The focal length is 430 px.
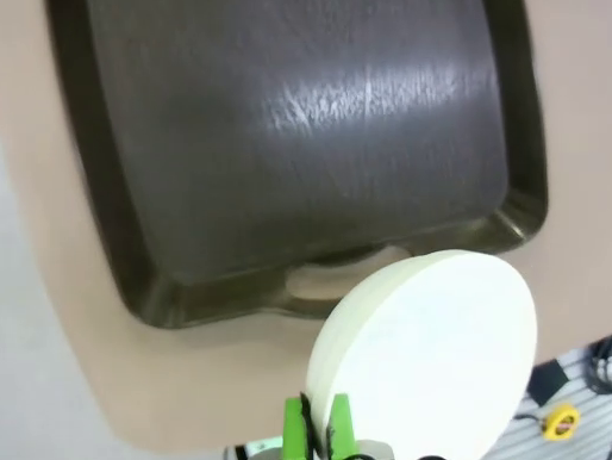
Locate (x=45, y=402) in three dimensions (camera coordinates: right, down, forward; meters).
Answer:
(-0.771, 0.498, 1.043)

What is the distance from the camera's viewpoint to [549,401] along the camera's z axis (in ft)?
1.729

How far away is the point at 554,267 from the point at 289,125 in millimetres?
232

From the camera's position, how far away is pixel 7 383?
1016 mm

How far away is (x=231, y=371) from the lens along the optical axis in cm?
29.5

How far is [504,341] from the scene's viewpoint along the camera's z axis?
146 mm

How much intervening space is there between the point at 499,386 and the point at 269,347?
6.95 inches

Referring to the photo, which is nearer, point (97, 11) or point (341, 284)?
point (97, 11)

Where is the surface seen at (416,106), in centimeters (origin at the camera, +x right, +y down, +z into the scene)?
(6.9, -7.8, 25.9)

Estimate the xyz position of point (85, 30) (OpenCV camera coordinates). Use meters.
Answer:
(-0.133, -0.123, 0.220)

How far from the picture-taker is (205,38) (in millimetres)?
234

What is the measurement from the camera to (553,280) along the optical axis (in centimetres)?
30.9

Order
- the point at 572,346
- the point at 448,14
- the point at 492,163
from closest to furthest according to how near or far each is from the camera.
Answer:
the point at 448,14, the point at 492,163, the point at 572,346

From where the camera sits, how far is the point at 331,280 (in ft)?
0.932

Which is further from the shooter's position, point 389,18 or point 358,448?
point 389,18

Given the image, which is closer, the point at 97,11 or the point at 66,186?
the point at 97,11

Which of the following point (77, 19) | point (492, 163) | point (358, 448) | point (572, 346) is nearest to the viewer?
point (358, 448)

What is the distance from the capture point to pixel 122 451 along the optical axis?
110.6 cm

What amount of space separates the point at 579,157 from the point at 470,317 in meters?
0.226

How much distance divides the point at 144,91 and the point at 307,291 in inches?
6.39

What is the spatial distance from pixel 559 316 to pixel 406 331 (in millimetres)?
256

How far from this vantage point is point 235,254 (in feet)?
0.892

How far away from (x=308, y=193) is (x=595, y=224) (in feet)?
0.787
